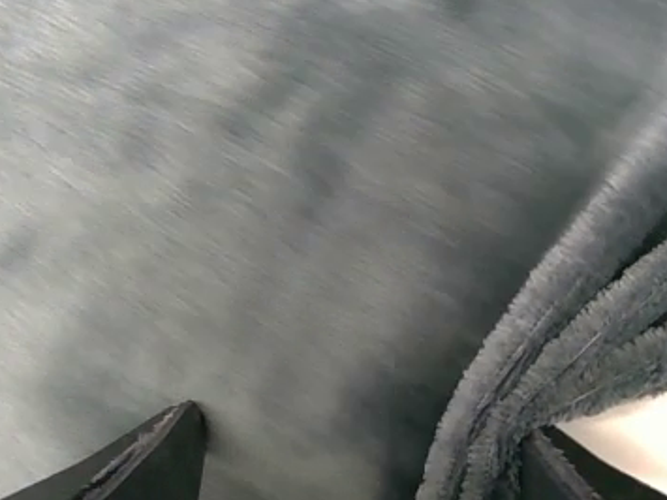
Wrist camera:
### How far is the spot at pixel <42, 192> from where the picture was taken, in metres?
around 0.173 m

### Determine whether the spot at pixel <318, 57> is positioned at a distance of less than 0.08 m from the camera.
no

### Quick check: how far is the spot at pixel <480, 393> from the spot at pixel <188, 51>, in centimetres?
around 10.1 cm

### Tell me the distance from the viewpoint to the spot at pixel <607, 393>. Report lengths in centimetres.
around 12.5 cm

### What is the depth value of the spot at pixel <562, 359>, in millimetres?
around 124 mm

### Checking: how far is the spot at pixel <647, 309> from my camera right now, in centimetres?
around 12.3 cm

